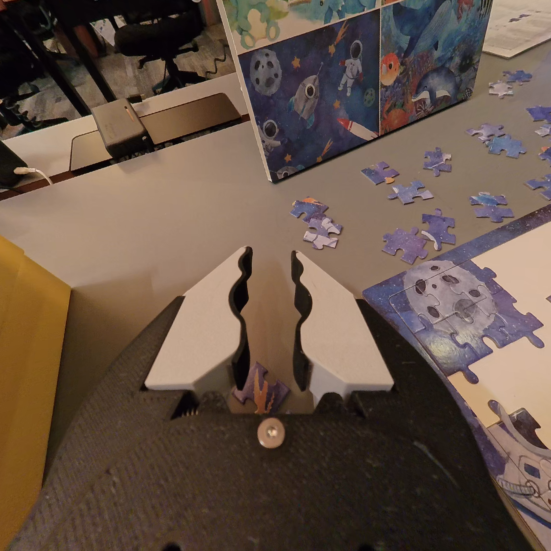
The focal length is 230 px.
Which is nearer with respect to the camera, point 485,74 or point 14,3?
point 485,74

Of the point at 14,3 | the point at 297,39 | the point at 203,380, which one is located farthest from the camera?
the point at 14,3

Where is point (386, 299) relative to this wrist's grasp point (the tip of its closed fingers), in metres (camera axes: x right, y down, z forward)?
(0.088, 0.034, 0.031)

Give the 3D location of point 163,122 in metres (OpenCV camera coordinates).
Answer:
(-0.178, -0.243, 0.367)

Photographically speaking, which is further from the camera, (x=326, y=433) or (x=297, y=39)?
(x=297, y=39)

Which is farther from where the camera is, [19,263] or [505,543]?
[19,263]

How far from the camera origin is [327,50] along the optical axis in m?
0.22

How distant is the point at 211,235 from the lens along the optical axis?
0.776ft

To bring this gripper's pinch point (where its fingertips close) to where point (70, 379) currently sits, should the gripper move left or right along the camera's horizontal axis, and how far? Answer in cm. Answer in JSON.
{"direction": "left", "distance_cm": 15.7}

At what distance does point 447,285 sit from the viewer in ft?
0.60

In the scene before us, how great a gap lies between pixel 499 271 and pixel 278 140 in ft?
0.76

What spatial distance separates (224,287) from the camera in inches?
3.94

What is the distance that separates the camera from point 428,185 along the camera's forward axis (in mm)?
241

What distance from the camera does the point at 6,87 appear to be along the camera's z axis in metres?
1.34

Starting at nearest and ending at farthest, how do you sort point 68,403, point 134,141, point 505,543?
point 505,543, point 68,403, point 134,141

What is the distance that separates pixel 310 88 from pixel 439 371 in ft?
0.89

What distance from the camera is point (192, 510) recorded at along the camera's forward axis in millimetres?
40

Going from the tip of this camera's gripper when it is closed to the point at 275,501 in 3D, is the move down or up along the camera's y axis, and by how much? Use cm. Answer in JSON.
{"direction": "down", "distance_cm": 5.5}

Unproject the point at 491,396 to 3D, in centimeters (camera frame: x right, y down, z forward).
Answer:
(13.6, 7.6, 14.5)

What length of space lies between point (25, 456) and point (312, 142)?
34.0 centimetres

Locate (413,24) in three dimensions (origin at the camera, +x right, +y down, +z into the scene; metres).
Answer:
(0.142, -0.257, 0.237)

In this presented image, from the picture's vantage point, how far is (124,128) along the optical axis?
0.32 meters

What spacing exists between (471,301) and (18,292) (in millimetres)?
329

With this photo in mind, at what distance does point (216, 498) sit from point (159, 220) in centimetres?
26.4

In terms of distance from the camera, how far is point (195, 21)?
4.867 feet

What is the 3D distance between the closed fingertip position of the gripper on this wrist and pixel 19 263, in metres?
0.19

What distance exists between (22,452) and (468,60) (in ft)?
1.79
